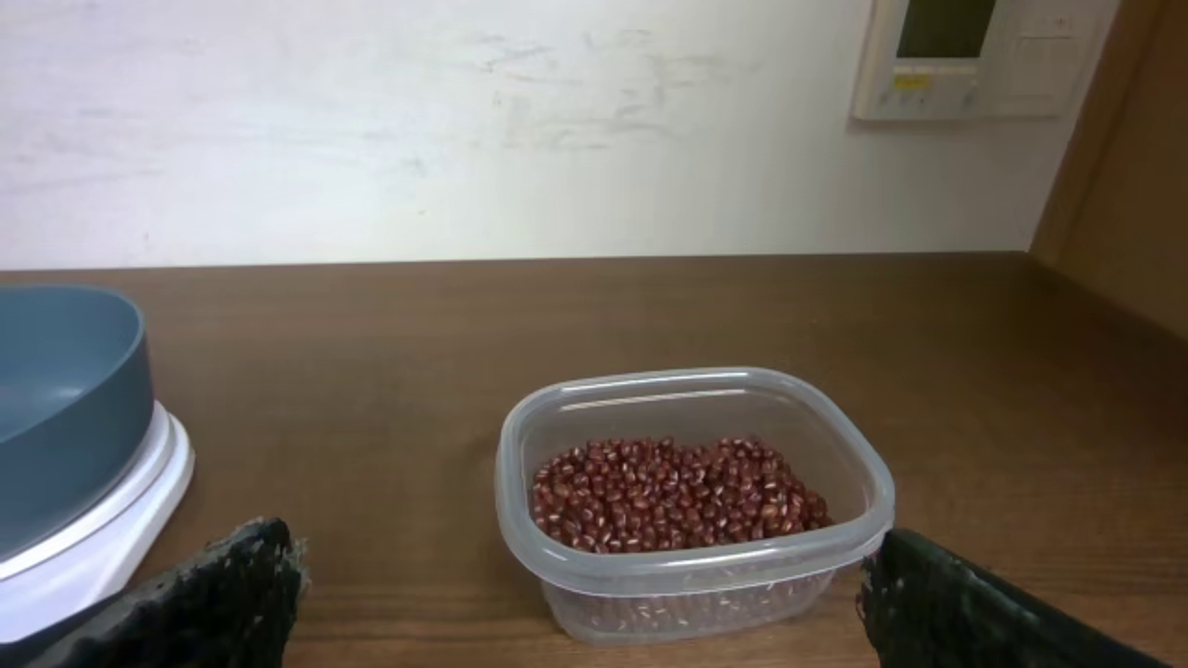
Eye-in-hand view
Question: In which direction, left or right, would the white scale at pixel 77,566 need to slide to be horizontally centred in this wrist-camera image?
Answer: right

Question: Find the bowl at pixel 654,596 in the image. Is the white scale at pixel 77,566 to the right or left of it?
Answer: left

Question: Is the width of the bowl at pixel 654,596 greater than 20 centimeters? Answer yes or no.
Answer: no

